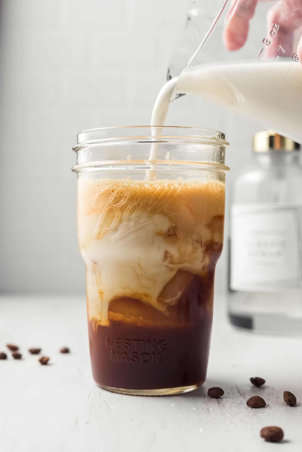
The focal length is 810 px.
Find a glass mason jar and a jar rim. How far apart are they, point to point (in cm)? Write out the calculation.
Glass mason jar: at (151, 253), depth ≈ 43.4 cm
Jar rim: at (148, 135), depth ≈ 44.8 cm
Gap across the image ≈ 6.5 cm
Depth gap = 44.8 − 43.4 = 1.4 cm
Distance = √(gap across the image² + depth gap²) = √(6.5² + 1.4²) = 6.6 cm
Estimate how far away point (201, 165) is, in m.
0.451
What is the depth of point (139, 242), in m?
0.433
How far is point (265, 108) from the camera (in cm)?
44.9
